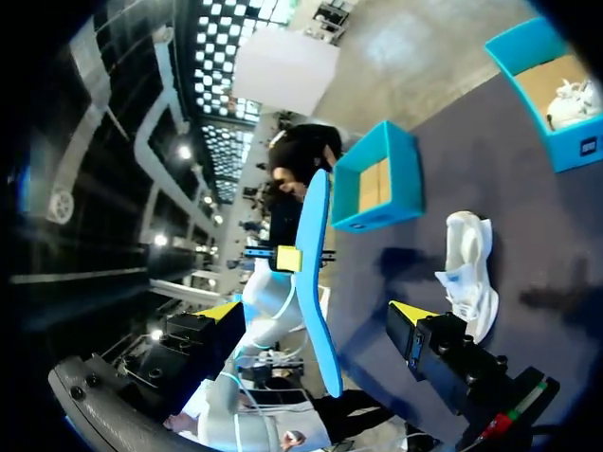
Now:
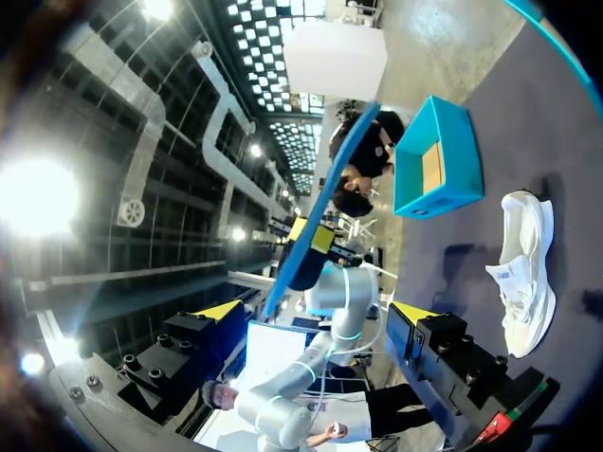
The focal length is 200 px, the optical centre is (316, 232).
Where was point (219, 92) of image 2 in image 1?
[163, 84]
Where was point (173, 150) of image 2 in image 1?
[107, 140]
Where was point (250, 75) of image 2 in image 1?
[197, 72]
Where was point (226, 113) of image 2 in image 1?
[164, 108]
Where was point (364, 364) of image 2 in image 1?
[297, 374]
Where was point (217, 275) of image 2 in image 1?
[139, 283]
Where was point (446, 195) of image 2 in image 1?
[389, 211]
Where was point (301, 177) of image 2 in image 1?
[224, 184]
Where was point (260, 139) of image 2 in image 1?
[191, 141]
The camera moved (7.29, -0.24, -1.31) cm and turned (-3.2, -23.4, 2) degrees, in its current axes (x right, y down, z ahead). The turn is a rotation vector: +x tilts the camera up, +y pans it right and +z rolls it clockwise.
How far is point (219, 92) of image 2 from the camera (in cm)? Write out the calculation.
Match in image 1: (163, 84)
Lens distortion: too large to triangulate
Depth by eye ≈ 439.4 cm
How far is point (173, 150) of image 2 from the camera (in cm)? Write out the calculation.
Match in image 1: (107, 140)
Lens distortion: too large to triangulate
Depth by eye ≈ 355.7 cm
